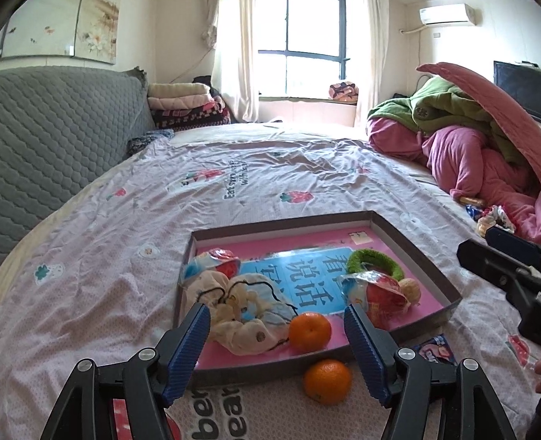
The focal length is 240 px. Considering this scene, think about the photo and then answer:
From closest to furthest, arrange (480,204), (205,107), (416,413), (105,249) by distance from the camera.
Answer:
1. (416,413)
2. (105,249)
3. (480,204)
4. (205,107)

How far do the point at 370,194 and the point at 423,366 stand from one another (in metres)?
0.514

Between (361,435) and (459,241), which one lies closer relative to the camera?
(361,435)

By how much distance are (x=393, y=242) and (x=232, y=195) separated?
1.127ft

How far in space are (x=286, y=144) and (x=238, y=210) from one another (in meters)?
0.516

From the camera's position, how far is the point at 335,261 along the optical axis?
0.310 metres

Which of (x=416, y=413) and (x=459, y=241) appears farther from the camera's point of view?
(x=459, y=241)

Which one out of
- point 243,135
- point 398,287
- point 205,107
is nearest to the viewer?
point 398,287

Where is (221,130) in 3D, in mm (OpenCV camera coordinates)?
(-322, -590, 1439)

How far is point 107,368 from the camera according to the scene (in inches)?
2.34

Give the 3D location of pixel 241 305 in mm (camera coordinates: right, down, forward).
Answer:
(-28, 80, 210)

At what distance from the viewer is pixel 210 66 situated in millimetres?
2214

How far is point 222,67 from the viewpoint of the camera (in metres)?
2.181

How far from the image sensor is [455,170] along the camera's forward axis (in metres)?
0.553

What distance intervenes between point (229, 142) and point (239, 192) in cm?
53.7

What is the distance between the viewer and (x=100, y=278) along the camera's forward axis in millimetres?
270

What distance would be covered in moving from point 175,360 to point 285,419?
0.136 metres

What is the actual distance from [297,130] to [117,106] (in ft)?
3.485

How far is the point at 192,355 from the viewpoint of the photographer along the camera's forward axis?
8.2 centimetres

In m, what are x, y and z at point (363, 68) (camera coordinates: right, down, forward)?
(1.170, -2.019, 2.449)

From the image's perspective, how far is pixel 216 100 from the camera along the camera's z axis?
6.126ft

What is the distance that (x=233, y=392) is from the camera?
0.158 metres
